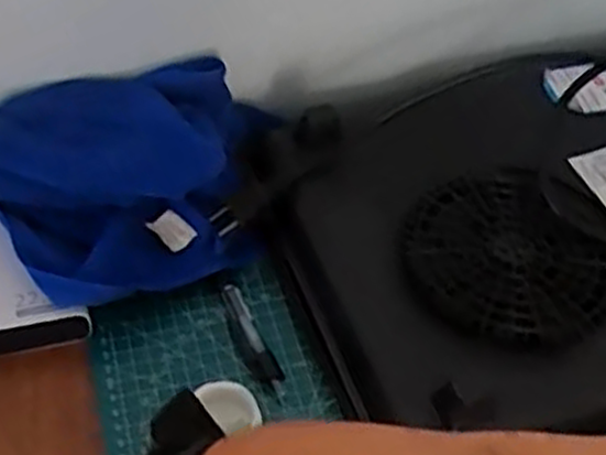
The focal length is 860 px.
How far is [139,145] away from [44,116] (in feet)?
0.21

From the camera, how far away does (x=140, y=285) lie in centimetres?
51.7

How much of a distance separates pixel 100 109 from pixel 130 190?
55 mm

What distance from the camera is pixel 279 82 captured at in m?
0.61

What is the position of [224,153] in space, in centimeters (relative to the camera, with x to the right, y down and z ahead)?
(-5.1, -4.7, 55.0)

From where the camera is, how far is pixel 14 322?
0.49 meters

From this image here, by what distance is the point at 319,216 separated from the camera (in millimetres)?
548

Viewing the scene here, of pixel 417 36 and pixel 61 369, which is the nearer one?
pixel 61 369

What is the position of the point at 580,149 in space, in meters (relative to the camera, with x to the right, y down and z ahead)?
(0.170, -0.048, 0.562)

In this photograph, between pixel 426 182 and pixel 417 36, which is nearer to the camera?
pixel 426 182

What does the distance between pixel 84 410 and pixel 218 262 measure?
12.3cm

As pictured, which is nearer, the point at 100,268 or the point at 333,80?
the point at 100,268

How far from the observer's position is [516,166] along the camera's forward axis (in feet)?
1.79

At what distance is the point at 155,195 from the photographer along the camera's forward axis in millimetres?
534

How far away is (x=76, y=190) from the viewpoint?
52.0 centimetres

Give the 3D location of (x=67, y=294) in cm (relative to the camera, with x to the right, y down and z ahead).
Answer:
(-14.0, 4.0, 49.6)

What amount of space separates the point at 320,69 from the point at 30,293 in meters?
0.26

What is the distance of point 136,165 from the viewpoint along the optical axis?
1.743 ft

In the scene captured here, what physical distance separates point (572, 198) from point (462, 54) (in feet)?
0.47

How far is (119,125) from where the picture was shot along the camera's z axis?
1.747 ft
